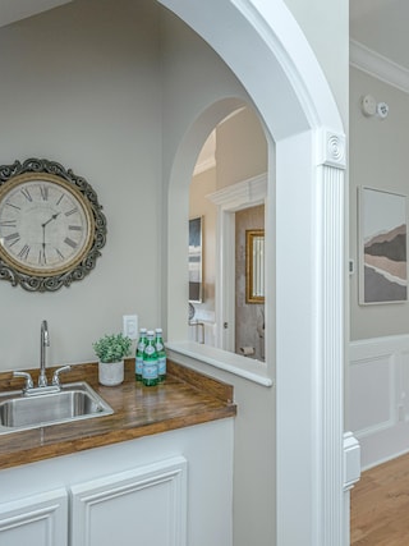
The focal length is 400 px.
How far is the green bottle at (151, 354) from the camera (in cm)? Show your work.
Opposite edges: (150, 330), (150, 386)
True size ≈ 25.3 cm
Size in the image = 386 - 330 = 56 px
Distance from the camera = focal length × true size / size in the image = 400 × 25.3 / 56 = 180.7 cm
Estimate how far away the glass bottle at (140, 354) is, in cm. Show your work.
Opposite edges: (142, 328), (137, 381)
True size ≈ 24.5 cm
Size in the image = √((142 - 137)² + (381 - 328)²) = 53 px
Distance from the camera = focal length × true size / size in the image = 400 × 24.5 / 53 = 184.9 cm
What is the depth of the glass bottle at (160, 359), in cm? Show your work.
Opposite edges: (159, 328), (163, 381)
True size ≈ 24.6 cm
Size in the image = √((163 - 159)² + (381 - 328)²) = 53 px
Distance from the camera = focal length × true size / size in the image = 400 × 24.6 / 53 = 185.7 cm
